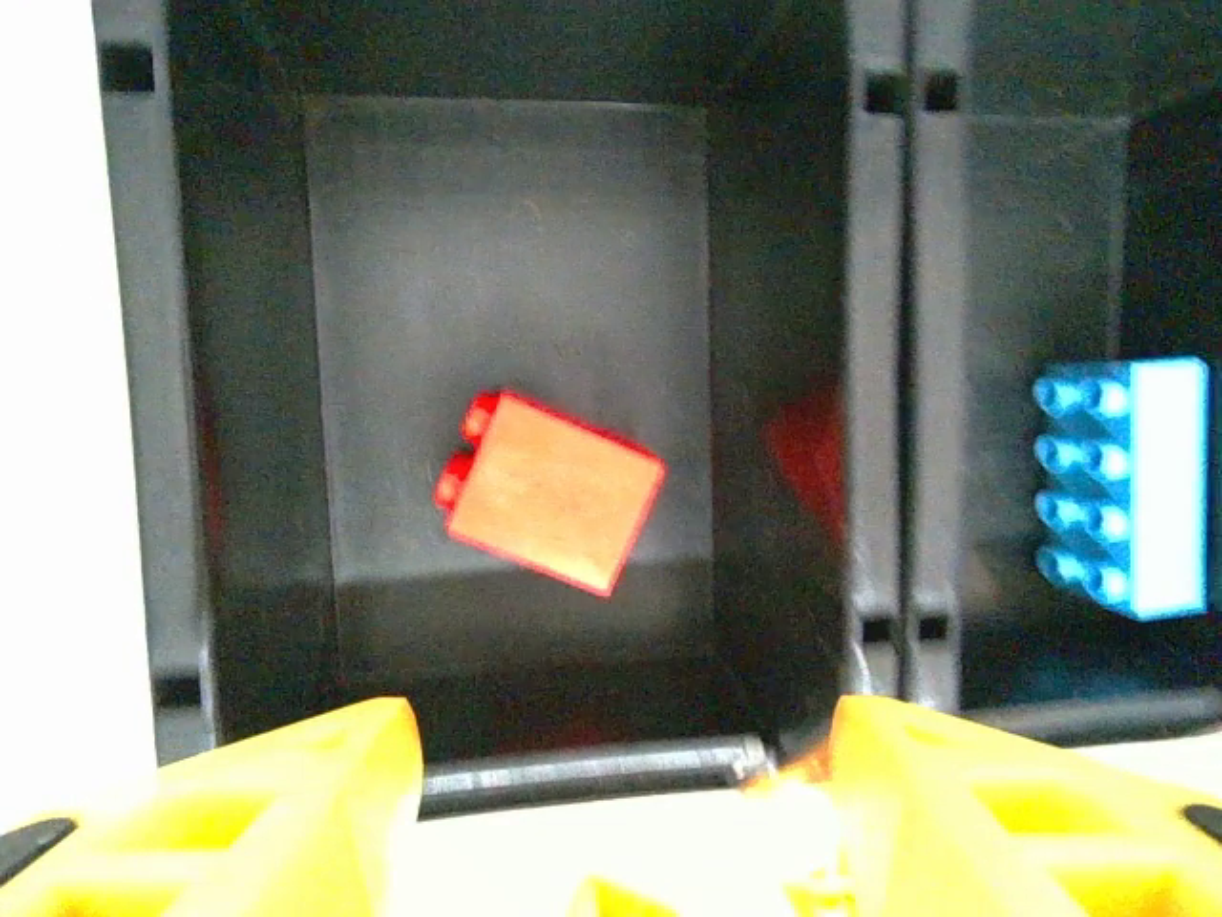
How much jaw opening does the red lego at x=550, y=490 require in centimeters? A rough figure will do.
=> It's about 3cm across.
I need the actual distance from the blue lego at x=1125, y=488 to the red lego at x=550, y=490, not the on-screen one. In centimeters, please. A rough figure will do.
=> Looks like 15cm.
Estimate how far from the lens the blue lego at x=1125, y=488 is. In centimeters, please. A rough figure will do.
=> Around 19cm.
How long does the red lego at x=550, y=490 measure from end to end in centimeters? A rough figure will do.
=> Around 5cm long.
